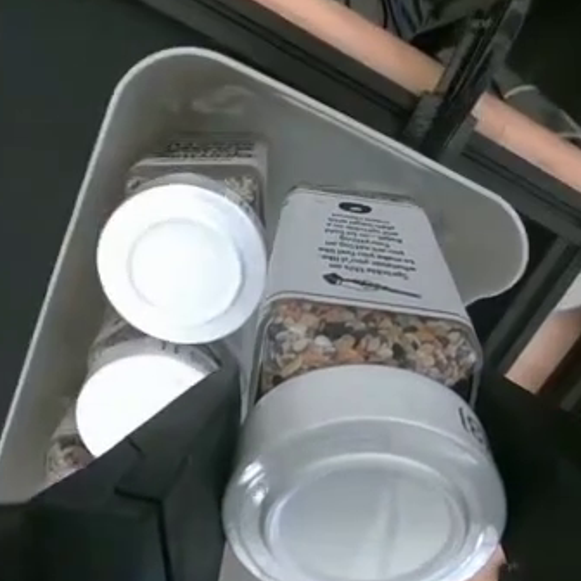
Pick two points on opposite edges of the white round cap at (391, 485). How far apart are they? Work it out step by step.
Physical size: about 4.2 cm
Edges: (229, 485), (500, 485)
Apparent size = 500 - 229 = 271 px
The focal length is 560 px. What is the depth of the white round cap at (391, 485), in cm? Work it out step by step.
Distance from the camera = focal length * physical size / apparent size = 560 * 4.2 / 271 = 8.7 cm
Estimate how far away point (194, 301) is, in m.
0.153
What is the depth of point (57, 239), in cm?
25.6
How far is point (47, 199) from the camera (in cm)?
24.9
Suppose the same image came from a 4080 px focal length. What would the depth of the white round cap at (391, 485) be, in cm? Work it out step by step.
Distance from the camera = focal length * physical size / apparent size = 4080 * 4.2 / 271 = 63.2 cm
